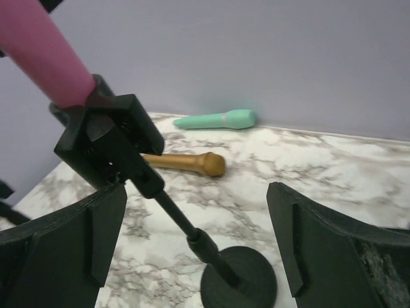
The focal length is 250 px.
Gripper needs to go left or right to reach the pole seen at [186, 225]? left
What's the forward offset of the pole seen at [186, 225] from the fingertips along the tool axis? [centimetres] 2.3
